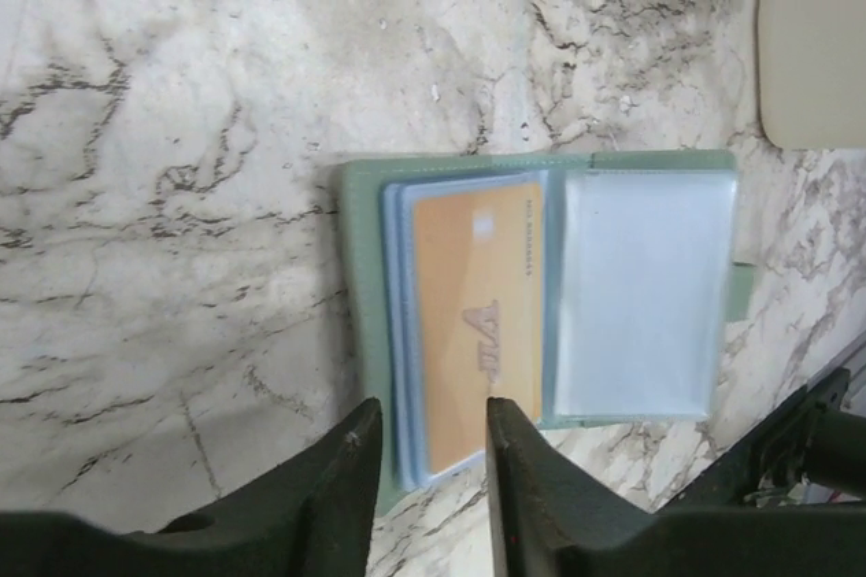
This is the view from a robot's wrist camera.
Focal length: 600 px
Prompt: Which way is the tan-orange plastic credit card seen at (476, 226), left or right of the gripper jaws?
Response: Right

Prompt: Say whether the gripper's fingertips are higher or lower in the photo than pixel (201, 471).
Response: Higher

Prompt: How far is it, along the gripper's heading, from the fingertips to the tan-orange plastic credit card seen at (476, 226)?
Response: 6 centimeters

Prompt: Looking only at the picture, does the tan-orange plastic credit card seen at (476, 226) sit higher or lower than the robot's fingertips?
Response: Higher

